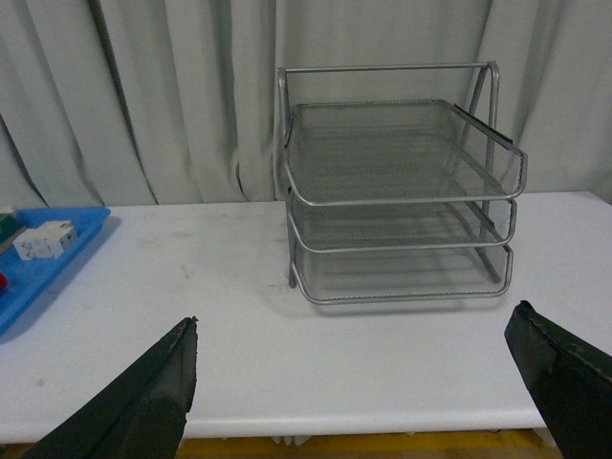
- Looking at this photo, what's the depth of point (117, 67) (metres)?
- Around 0.613 metres.
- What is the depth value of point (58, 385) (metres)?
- It's about 0.405 metres away.
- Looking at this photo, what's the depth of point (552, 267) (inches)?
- Its depth is about 21.7 inches.
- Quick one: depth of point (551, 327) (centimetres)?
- Depth: 8.7 centimetres.
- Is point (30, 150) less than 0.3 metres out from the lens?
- No
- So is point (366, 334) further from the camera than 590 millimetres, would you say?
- No
